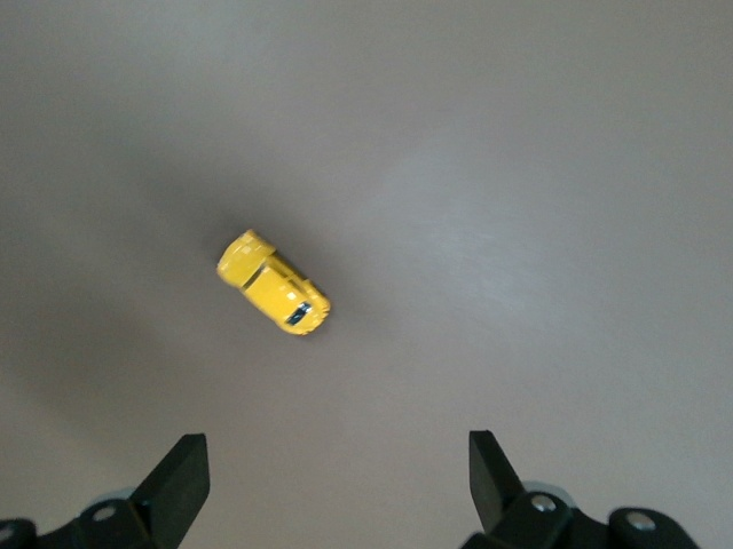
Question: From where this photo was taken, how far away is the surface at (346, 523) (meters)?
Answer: I'd estimate 0.424 meters.

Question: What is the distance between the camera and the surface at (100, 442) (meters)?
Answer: I'd say 0.419 meters.

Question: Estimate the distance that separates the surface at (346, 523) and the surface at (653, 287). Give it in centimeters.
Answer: approx 35.8 centimeters

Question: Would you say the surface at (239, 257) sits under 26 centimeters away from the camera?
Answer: no

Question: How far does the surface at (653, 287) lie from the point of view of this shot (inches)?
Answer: I'd say 15.4 inches.

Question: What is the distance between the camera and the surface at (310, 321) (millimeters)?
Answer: That's 374 millimeters.

